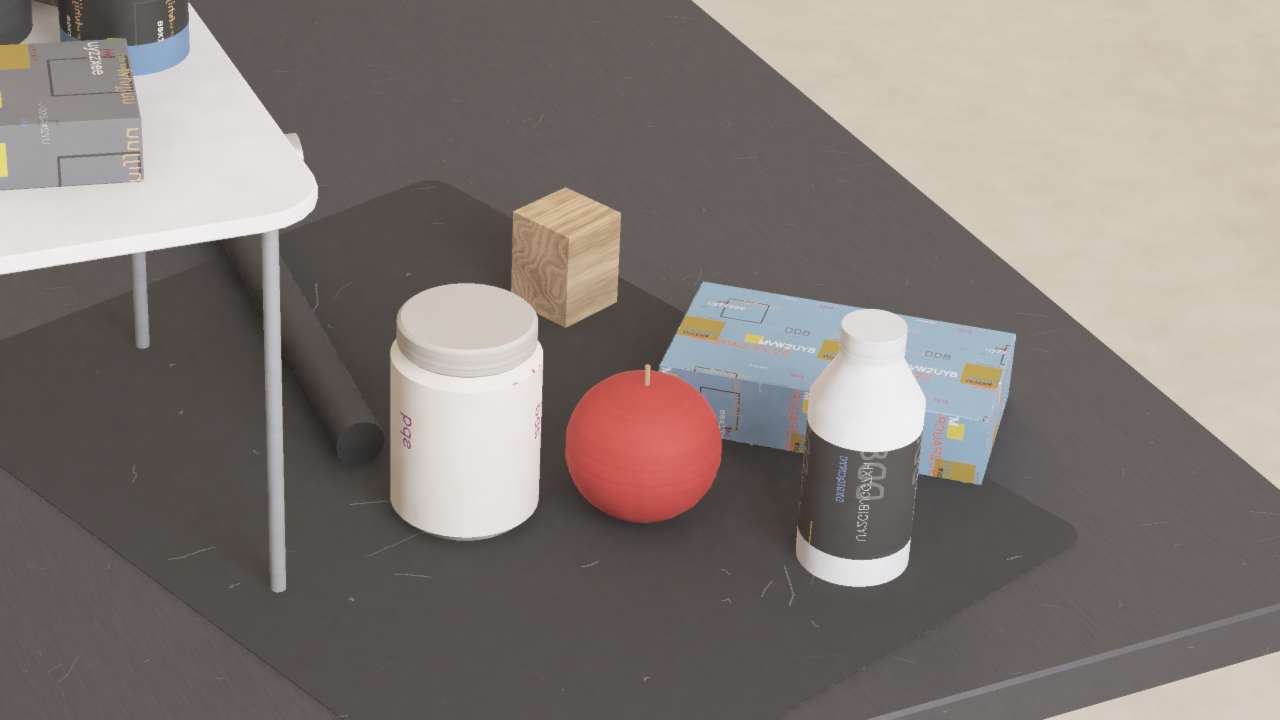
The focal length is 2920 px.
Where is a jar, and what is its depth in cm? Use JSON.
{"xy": [465, 411], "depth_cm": 134.0}
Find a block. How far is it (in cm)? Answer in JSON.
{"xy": [566, 256], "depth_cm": 153.8}
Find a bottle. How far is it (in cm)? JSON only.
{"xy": [861, 456], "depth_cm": 132.9}
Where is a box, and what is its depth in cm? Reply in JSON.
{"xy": [795, 341], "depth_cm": 148.3}
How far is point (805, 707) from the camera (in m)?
1.286
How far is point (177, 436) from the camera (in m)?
1.451
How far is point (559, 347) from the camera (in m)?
1.543
